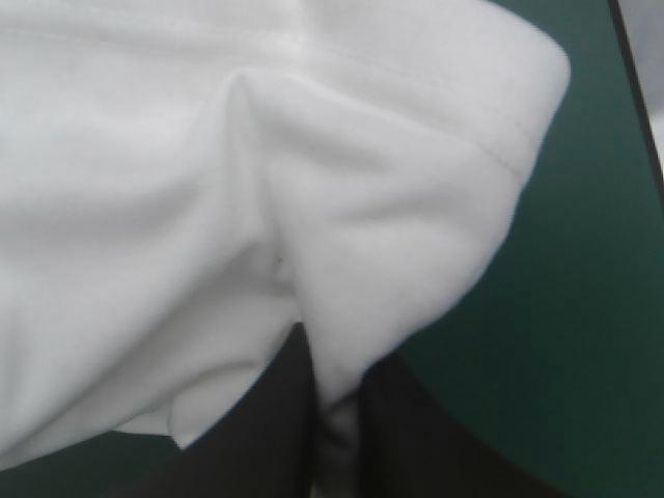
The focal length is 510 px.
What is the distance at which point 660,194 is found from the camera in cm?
15.4

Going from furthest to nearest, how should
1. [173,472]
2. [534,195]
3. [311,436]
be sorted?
1. [534,195]
2. [311,436]
3. [173,472]

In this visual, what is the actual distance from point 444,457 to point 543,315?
110 mm

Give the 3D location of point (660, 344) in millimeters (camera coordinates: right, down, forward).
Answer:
(106, 39, 167)

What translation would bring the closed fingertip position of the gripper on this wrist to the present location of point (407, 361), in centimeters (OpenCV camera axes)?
(2.5, 1.4, 5.2)

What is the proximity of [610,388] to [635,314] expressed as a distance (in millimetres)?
27

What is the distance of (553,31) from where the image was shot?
0.472ft

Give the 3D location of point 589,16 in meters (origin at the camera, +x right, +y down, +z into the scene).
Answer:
(0.072, -0.058, 0.144)

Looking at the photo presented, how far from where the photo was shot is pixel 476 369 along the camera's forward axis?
6.78 inches

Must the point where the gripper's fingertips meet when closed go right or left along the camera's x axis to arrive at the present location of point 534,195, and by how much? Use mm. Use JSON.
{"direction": "right", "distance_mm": 60}

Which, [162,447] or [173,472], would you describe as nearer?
[173,472]

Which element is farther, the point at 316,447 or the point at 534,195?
the point at 534,195

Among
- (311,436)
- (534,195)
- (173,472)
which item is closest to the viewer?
(173,472)

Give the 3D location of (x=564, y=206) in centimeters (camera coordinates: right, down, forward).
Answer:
(7.0, -0.5, 15.5)

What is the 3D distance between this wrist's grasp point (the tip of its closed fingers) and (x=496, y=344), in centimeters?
7.1

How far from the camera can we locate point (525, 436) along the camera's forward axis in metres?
0.178

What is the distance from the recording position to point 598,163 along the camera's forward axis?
153 mm

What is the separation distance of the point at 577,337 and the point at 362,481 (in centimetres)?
10.1

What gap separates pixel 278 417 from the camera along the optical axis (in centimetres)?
7.9

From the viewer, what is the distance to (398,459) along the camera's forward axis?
6.8 cm

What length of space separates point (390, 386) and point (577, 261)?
0.099m

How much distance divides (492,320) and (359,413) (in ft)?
0.274

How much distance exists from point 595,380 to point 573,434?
0.071 feet

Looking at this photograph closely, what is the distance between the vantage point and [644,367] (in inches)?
6.66

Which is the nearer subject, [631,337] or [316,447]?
[316,447]

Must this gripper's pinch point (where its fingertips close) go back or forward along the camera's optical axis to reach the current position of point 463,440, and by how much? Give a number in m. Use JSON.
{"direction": "back", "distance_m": 0.049}

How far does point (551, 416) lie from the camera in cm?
17.6
